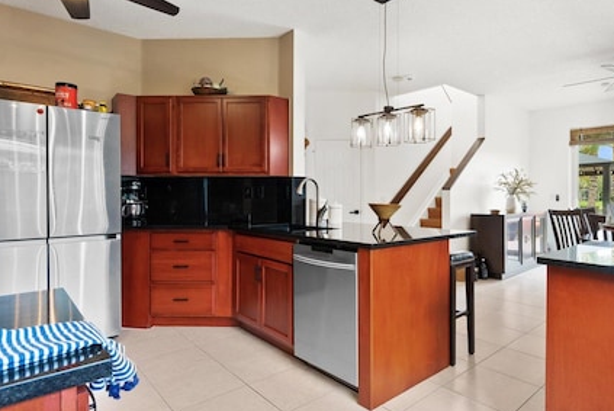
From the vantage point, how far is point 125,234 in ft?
11.9

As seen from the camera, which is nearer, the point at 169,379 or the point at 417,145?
the point at 169,379

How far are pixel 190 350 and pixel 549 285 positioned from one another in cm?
256

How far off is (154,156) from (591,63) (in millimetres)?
4897

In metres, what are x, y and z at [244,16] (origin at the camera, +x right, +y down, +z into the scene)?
(-0.52, -1.64, 3.43)

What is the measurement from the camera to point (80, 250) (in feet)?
10.6

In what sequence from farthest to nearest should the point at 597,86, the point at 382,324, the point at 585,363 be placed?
the point at 597,86 > the point at 382,324 > the point at 585,363

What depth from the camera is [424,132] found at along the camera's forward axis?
3.06 meters

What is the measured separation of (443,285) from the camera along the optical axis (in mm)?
2545

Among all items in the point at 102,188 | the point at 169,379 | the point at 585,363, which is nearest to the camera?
the point at 585,363

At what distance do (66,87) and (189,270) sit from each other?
172cm

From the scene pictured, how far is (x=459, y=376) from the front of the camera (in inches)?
97.5

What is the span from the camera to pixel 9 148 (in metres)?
2.98

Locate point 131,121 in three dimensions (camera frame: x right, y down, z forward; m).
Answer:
(-1.56, -0.77, 3.76)

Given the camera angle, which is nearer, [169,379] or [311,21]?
[169,379]

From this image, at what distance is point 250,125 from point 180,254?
131cm

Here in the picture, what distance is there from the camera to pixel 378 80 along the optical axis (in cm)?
536

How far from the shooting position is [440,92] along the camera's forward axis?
20.7 feet

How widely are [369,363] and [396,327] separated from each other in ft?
0.88

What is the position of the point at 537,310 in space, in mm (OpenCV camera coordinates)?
(2350, 1062, 3692)

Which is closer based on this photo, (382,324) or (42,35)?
(382,324)

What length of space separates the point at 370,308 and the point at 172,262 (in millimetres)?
2104

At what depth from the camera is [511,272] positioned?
5031mm
